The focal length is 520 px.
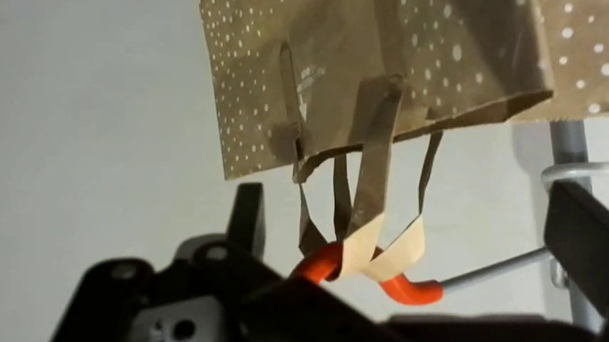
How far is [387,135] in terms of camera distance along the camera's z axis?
0.782 feet

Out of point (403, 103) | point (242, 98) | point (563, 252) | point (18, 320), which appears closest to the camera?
point (563, 252)

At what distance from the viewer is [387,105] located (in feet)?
0.790

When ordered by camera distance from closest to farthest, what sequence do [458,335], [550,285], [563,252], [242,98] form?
[458,335], [563,252], [242,98], [550,285]

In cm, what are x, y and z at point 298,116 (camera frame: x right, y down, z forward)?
(-0.3, -3.2, 30.8)

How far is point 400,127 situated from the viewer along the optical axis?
0.240m

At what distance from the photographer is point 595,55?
0.683 feet

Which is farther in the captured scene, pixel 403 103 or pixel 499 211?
pixel 499 211

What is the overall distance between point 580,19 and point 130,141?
682 millimetres

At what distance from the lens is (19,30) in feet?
2.861

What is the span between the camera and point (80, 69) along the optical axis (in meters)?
0.826

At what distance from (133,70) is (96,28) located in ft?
0.342

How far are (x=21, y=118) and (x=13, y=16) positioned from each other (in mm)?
183

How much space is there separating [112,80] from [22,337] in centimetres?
40.8

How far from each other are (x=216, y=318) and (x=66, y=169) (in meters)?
0.777

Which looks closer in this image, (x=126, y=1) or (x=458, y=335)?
(x=458, y=335)

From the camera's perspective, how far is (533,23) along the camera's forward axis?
0.169m

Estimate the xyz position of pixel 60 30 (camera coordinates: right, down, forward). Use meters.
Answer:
(-0.396, -0.229, 0.847)

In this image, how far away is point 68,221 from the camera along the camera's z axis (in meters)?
0.799

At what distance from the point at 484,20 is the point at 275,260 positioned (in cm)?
55.9

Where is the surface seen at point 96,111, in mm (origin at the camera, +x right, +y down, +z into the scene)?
(-320, -92, 807)

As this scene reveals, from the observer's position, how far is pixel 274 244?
707 millimetres

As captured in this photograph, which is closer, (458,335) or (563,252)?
(458,335)
